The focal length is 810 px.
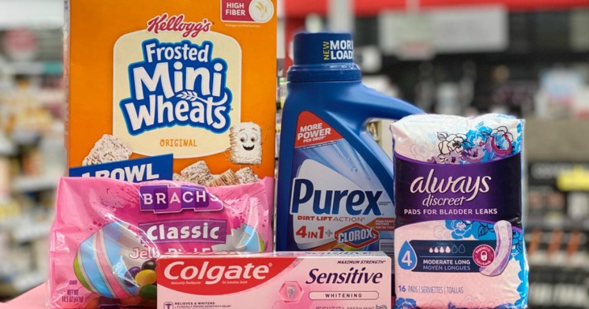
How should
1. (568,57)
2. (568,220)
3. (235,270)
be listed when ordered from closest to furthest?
(235,270), (568,220), (568,57)

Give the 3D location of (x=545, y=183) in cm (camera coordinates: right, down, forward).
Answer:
(163, 19, 526)

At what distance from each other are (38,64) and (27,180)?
449 cm

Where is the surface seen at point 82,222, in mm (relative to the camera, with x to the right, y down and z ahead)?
(-275, 89, 1050)

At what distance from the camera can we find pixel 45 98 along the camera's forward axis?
24.0 ft

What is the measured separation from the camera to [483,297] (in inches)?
38.6

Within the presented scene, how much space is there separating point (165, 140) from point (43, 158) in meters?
5.70

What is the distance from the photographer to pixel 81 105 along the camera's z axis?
3.64 ft

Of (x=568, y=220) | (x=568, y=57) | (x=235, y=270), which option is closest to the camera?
(x=235, y=270)

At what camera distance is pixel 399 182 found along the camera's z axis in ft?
3.29

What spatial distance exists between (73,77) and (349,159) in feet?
1.29

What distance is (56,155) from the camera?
6782mm

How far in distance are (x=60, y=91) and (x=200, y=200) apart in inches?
282

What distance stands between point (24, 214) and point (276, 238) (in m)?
5.45

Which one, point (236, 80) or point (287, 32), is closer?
point (236, 80)

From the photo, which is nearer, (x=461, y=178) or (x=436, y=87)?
(x=461, y=178)

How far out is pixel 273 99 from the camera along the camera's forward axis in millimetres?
1147

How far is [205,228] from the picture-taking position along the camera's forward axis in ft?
3.51

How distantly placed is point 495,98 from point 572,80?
4.10 metres

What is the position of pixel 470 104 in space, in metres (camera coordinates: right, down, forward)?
(2.49, -0.71, 11.45)

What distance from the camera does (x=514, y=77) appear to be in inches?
452

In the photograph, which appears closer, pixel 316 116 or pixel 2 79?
pixel 316 116

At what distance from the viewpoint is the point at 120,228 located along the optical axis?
105 cm
